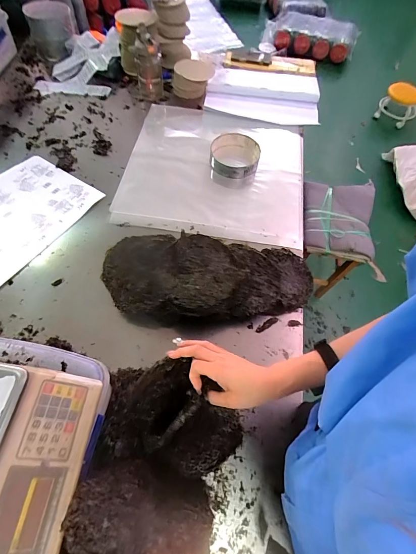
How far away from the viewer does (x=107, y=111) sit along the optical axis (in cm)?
122.9

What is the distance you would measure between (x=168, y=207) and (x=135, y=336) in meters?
0.420

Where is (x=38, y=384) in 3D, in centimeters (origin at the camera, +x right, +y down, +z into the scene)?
(-26.6, 16.8, 46.1)

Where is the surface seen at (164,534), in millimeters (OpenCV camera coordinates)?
(-54, 324, 371)

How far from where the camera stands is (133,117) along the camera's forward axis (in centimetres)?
122.4

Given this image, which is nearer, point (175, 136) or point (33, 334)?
point (33, 334)

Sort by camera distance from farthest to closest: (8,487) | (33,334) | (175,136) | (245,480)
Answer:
(175,136) → (33,334) → (245,480) → (8,487)

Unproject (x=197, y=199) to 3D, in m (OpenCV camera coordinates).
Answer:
(-0.037, -0.263, 0.992)

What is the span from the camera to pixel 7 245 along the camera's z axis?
0.879 meters

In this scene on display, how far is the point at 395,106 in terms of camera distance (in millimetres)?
1903

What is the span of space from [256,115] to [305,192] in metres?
0.383

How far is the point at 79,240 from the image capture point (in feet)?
2.964

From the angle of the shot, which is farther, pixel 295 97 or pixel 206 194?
pixel 295 97

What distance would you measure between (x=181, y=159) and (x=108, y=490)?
3.334 feet

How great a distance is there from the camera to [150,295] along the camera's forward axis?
75.1 centimetres

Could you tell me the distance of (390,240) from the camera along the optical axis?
1.692 m

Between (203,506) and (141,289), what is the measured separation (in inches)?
19.04

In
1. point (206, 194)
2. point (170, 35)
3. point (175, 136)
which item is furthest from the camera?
point (170, 35)

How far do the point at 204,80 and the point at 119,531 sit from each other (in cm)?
144.5

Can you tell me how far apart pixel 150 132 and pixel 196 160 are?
11.23 inches

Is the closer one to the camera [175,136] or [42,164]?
[42,164]

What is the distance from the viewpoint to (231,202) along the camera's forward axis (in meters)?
1.006

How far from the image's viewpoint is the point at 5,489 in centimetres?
39.9
